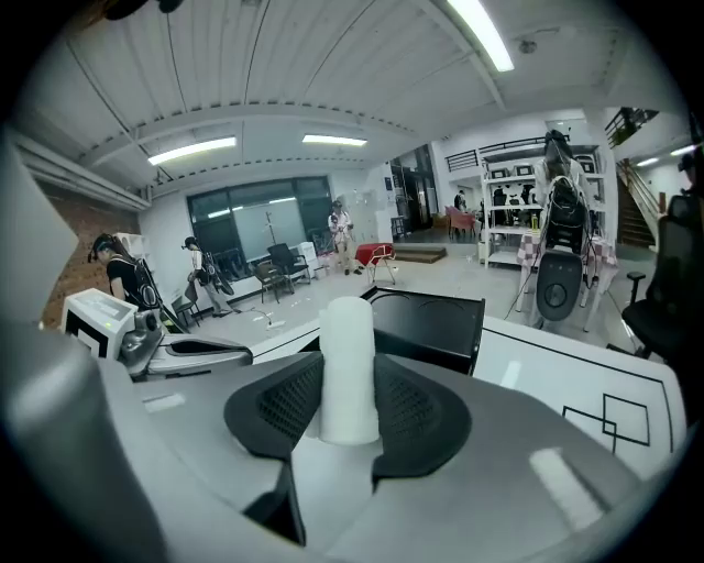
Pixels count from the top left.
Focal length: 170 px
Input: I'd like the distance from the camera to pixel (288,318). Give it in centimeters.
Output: About 220 centimeters.
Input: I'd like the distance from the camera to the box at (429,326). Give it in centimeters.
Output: About 24 centimeters.
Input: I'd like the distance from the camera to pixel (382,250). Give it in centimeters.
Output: About 228 centimeters.
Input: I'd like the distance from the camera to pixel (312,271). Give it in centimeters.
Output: About 370 centimeters.
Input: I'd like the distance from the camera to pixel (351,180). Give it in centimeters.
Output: About 423 centimeters.
